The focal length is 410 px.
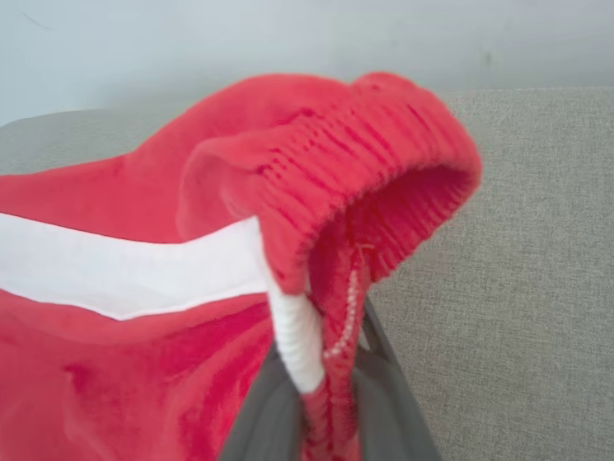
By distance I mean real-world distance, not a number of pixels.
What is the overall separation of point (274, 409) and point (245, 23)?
444 millimetres

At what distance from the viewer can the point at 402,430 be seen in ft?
0.201

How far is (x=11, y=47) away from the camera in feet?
1.955

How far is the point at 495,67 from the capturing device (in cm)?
38.0

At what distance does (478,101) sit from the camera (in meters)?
0.261

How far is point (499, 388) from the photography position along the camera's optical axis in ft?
0.543

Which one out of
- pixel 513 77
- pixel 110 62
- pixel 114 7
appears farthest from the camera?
pixel 110 62

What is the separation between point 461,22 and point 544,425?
1.092 ft

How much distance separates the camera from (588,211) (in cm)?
19.2

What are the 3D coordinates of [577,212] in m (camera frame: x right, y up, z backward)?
(0.137, 0.009, -0.193)

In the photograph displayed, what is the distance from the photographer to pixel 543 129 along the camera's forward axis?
0.229m

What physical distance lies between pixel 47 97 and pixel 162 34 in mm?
321

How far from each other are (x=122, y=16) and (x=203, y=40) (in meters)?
0.096

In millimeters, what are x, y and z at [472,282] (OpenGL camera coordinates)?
(82, -26, -193)

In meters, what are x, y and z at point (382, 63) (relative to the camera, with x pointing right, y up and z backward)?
(0.078, 0.172, -0.420)

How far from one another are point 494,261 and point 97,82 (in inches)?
24.18

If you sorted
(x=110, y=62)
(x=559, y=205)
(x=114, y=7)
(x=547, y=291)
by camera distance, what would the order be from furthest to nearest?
(x=110, y=62), (x=114, y=7), (x=559, y=205), (x=547, y=291)

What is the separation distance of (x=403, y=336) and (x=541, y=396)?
65 millimetres

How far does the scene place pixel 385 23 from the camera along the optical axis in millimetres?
380

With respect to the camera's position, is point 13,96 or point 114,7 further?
point 13,96

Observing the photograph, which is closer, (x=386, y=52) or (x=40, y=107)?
(x=386, y=52)

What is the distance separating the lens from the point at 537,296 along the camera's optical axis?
179 millimetres
